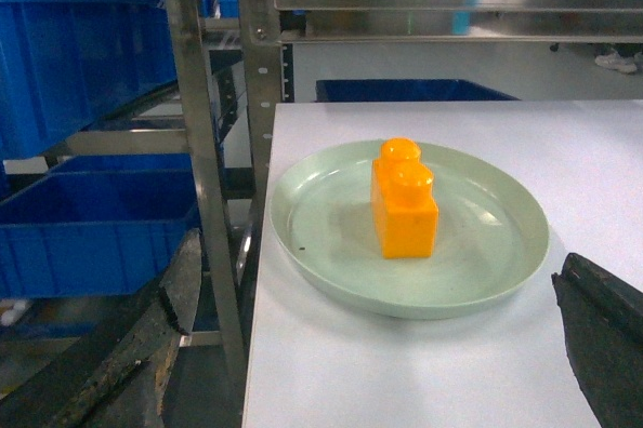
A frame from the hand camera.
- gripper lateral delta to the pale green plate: 9.6 centimeters to the right.
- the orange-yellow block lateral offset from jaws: 3.3 centimeters to the right.
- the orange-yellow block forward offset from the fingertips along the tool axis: 13.8 centimeters.
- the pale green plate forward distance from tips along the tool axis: 15.0 centimeters.
